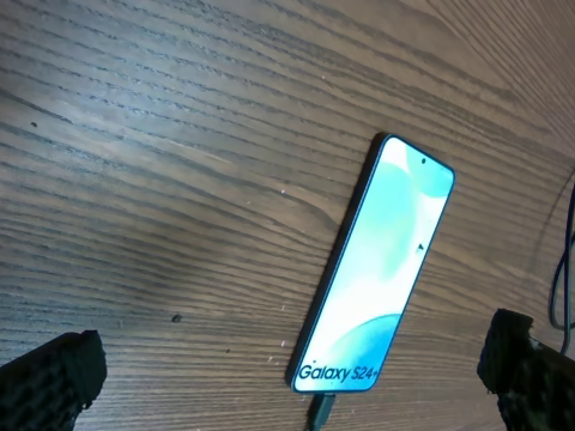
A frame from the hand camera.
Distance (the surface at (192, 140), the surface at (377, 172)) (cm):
10.5
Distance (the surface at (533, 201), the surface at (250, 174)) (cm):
28.9
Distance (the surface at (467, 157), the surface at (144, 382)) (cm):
24.4
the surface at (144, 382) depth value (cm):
17.5
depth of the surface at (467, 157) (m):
0.272
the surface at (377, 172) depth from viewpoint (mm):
215
